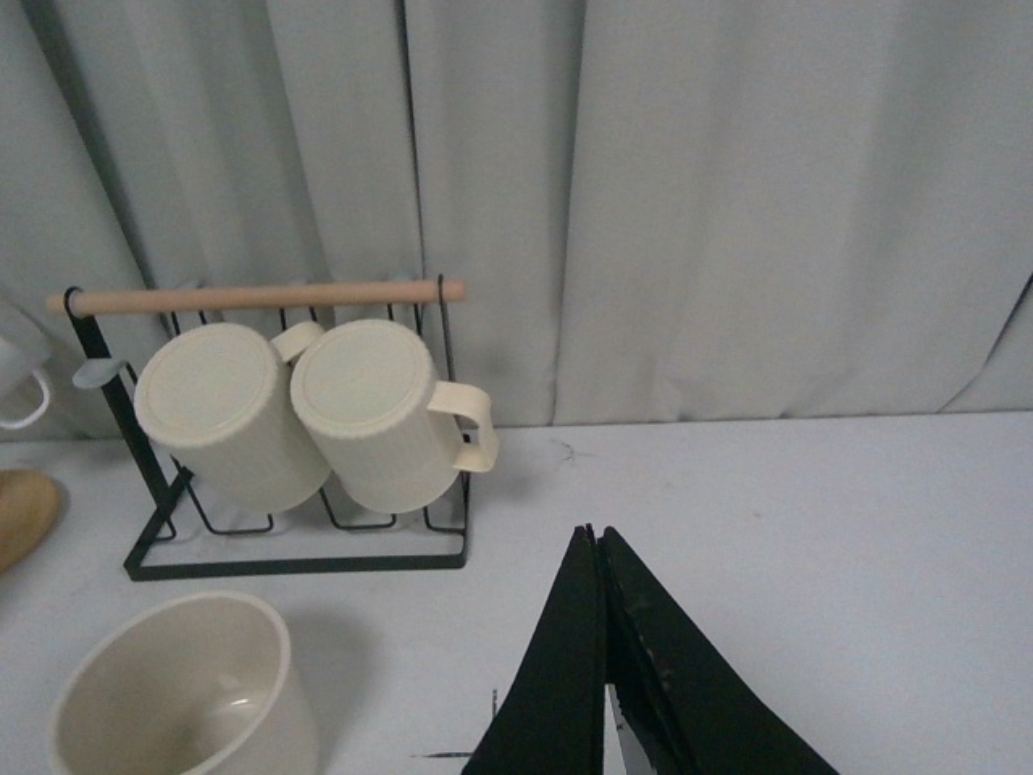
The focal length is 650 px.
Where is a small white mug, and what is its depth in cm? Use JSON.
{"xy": [372, 399], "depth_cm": 32.8}
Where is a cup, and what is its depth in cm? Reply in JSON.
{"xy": [191, 690], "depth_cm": 32.2}
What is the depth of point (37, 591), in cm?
42.6
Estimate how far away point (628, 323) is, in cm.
47.7
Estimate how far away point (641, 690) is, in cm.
7.2
